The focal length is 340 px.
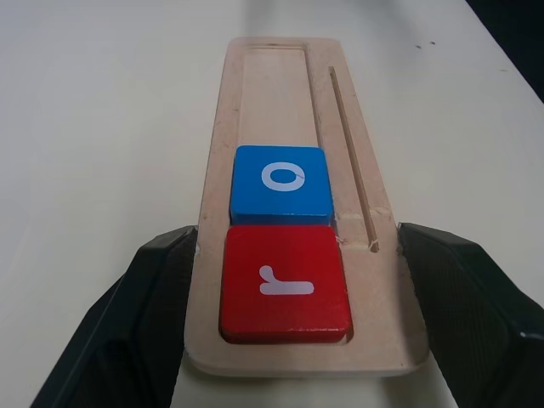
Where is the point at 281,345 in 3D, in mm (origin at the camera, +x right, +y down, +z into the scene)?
(3, 34, 82)

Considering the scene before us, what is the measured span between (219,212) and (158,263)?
0.131 ft

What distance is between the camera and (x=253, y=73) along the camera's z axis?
166 mm

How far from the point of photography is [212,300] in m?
0.089

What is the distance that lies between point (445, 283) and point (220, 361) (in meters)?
0.056

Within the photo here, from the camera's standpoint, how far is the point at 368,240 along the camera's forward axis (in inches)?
4.14

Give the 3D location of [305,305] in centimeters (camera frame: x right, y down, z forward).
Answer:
(0.9, 2.5, 8.4)

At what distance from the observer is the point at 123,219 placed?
11.9cm

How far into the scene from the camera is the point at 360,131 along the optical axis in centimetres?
13.9

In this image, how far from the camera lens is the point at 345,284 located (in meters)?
0.093

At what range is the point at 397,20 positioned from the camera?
22.9cm

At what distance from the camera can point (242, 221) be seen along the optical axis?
0.339 ft

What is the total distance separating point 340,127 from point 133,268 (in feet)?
0.336

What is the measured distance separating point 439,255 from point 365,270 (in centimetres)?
2.3

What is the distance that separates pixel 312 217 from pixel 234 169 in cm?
3.2

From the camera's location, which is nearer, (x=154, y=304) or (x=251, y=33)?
(x=154, y=304)

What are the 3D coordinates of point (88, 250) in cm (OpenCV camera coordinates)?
(-6.1, 1.4, 11.1)

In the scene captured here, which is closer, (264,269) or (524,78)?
(264,269)

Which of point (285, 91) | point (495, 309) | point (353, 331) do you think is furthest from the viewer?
point (285, 91)

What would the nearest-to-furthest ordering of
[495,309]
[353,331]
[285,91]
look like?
[495,309] → [353,331] → [285,91]

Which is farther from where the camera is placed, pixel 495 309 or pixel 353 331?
pixel 353 331

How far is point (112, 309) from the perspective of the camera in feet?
0.207
